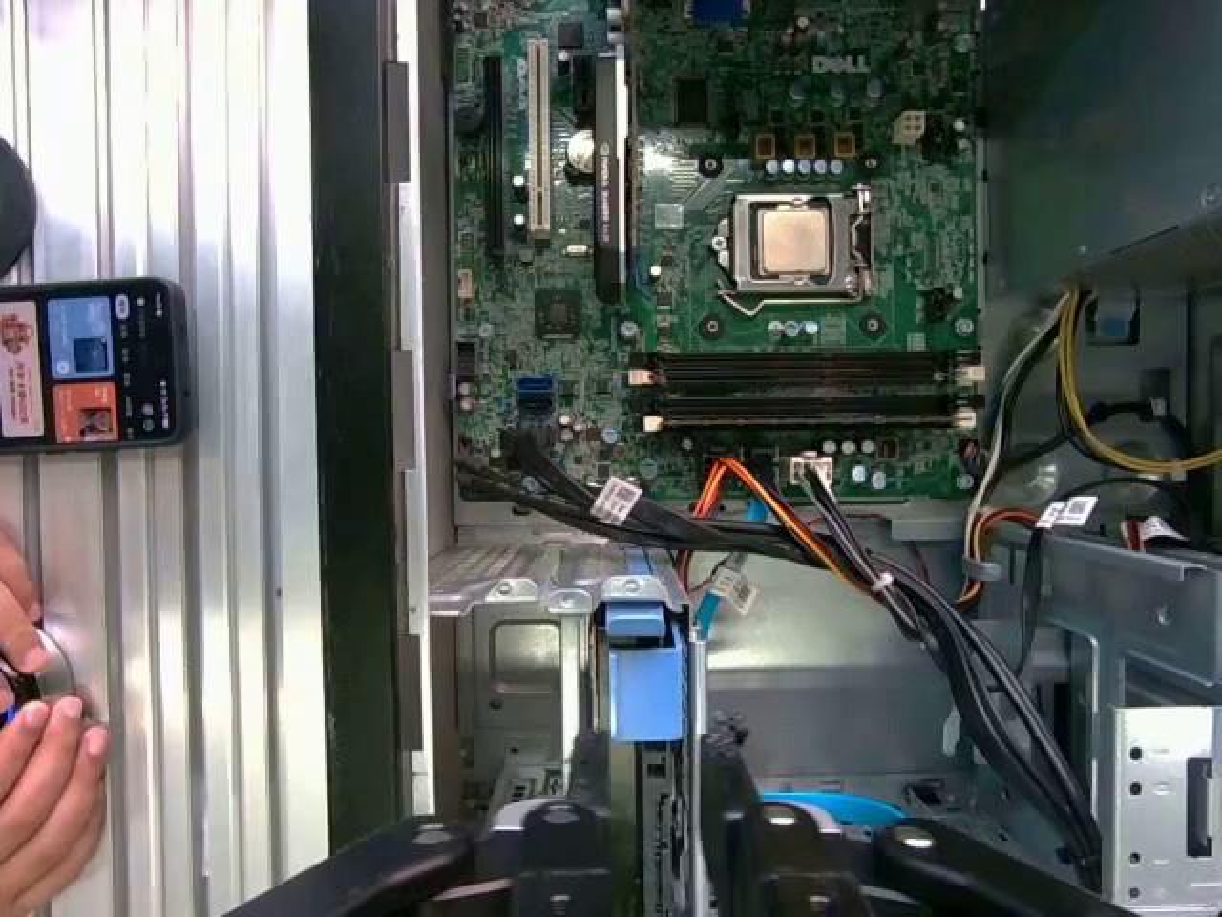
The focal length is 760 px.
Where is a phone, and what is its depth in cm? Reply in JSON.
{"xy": [96, 348], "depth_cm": 35.3}
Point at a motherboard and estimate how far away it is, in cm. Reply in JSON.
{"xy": [715, 195], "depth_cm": 34.8}
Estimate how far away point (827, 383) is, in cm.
34.6
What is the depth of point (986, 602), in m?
0.339
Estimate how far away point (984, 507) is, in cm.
33.8
